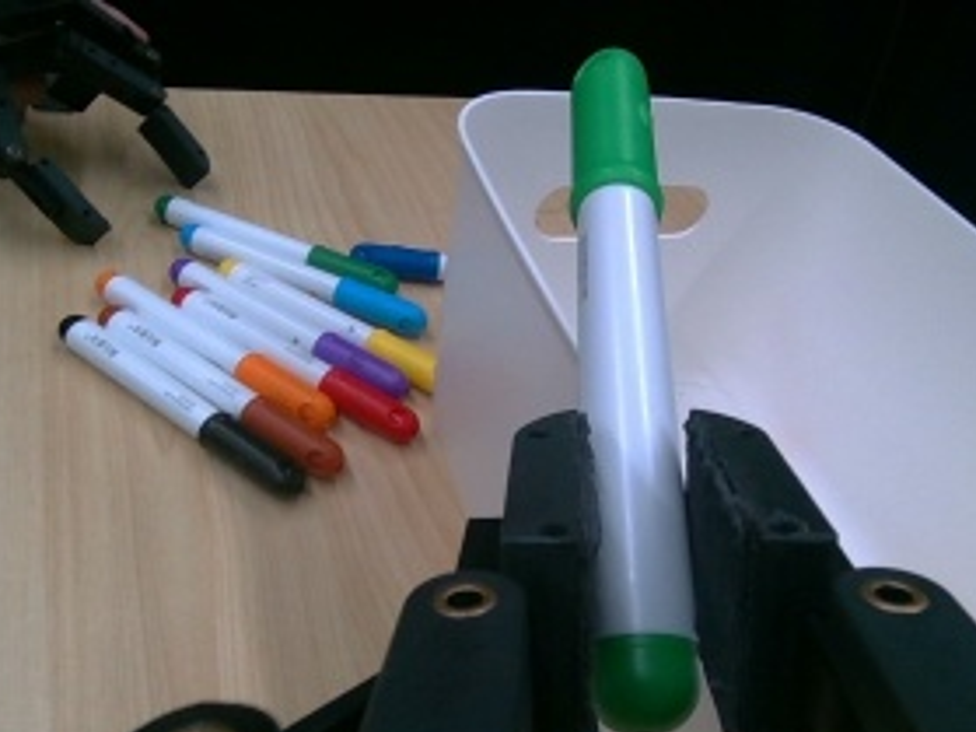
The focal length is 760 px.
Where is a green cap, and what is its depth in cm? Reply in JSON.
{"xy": [617, 141], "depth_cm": 15.9}
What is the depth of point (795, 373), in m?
0.36
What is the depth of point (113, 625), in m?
0.25
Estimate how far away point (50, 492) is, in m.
0.28
